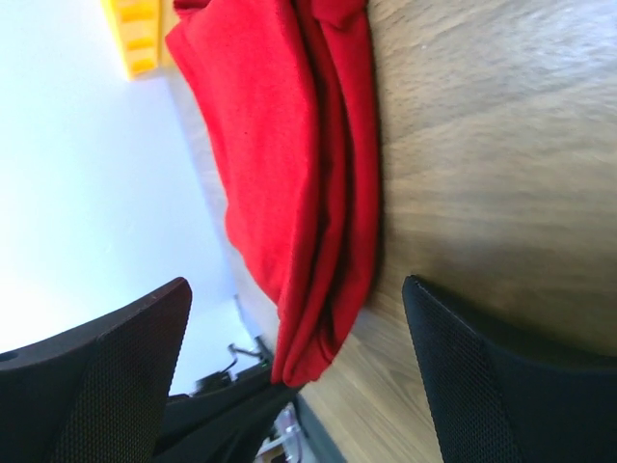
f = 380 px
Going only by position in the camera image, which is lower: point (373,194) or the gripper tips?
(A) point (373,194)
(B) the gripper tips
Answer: (B) the gripper tips
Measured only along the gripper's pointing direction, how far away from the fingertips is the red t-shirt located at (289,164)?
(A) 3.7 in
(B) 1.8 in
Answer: (B) 1.8 in
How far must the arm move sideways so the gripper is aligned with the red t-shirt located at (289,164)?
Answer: 0.1 in to the left.
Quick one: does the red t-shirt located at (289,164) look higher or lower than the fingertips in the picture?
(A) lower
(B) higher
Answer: (B) higher
